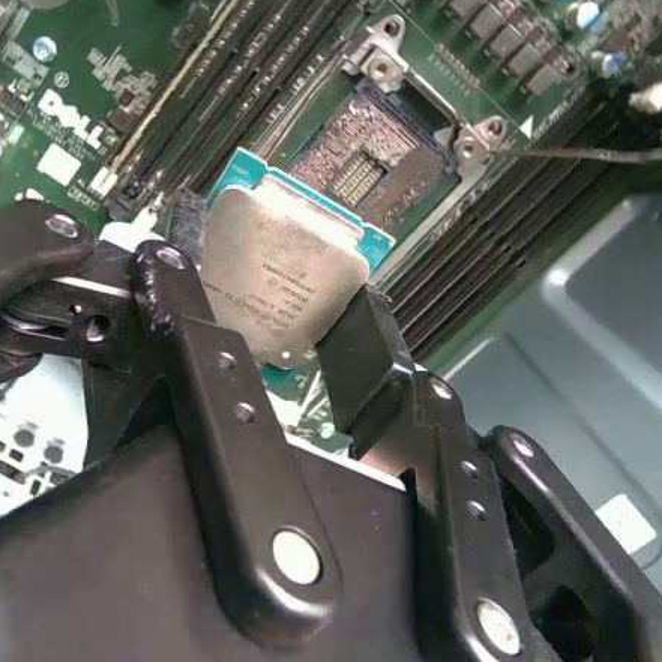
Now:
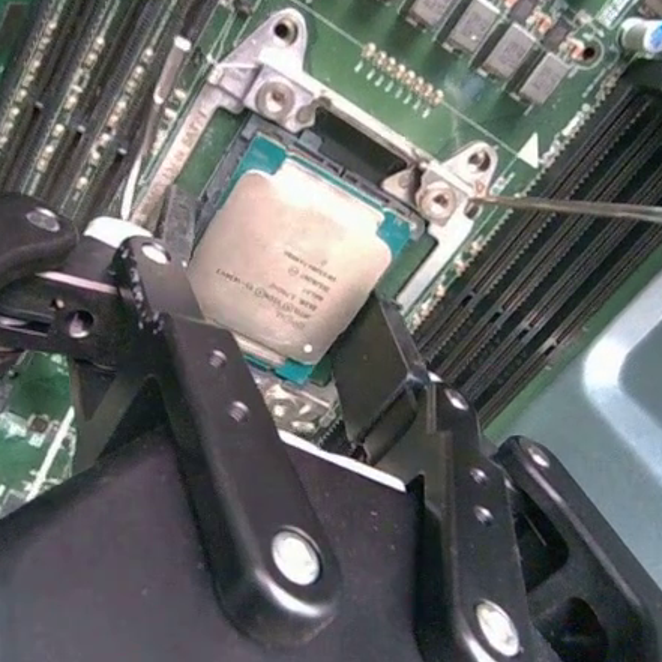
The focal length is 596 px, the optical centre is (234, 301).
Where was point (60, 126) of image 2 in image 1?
[240, 67]
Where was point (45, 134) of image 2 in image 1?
[229, 70]
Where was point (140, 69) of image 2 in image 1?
[298, 38]
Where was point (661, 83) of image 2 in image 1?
[610, 91]
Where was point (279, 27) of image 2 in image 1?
[388, 25]
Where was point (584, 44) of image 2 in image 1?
[568, 63]
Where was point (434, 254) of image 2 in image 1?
[458, 187]
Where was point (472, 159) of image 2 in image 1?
[490, 127]
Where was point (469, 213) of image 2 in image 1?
[484, 161]
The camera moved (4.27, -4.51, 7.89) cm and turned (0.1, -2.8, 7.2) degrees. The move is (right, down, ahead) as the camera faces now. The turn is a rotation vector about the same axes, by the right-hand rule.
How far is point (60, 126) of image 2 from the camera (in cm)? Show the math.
Match in image 1: (240, 67)
Lens distortion: small
Without the rotation = (240, 67) rotated by (-0.1, 2.8, -7.2) degrees = (240, 67)
Shift in x = 240 - 60 = 180 px
Pixels from centre = 240 - 234 = 6 px
Depth = (focal length * move right - pixels from centre * move ahead) / shift = (596 * 4.27 - 6 * 7.89) / 180 = (2544.92 - 47.34) / 180 = 2497.58 / 180 = 13.9 cm
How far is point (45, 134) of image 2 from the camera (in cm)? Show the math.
Match in image 1: (229, 70)
Lens distortion: small
Without the rotation = (229, 70) rotated by (-0.1, 2.8, -7.2) degrees = (229, 72)
Shift in x = 229 - 45 = 184 px
Pixels from centre = 229 - 234 = -5 px
Depth = (focal length * move right - pixels from centre * move ahead) / shift = (596 * 4.27 - (-5) * 7.89) / 184 = (2544.92 - (-39.45)) / 184 = 2584.37 / 184 = 14.0 cm
